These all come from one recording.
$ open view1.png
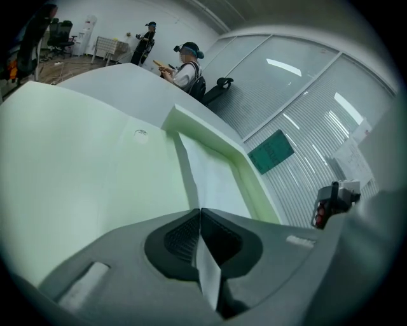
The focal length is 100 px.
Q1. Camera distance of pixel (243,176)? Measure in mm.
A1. 223

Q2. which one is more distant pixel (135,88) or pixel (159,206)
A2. pixel (135,88)

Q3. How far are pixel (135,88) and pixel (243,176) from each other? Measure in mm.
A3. 387

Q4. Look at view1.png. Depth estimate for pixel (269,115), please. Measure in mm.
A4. 722

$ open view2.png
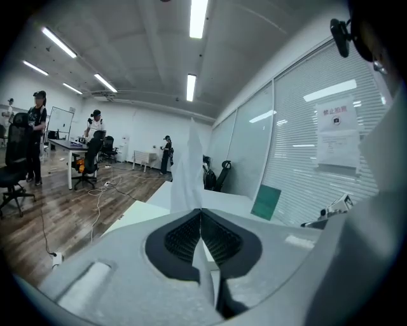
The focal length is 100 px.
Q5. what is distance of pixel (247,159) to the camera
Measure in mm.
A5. 1353

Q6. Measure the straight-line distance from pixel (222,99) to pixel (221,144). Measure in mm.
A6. 2281

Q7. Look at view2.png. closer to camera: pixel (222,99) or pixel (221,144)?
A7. pixel (221,144)

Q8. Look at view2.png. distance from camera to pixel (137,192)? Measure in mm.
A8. 1855

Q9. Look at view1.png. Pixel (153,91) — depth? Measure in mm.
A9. 261

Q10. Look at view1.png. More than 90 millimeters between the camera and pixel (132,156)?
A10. yes

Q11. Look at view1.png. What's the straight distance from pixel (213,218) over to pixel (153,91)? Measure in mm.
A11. 385

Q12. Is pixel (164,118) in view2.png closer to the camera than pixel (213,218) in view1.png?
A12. no

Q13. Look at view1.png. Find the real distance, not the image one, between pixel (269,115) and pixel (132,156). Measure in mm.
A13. 1020

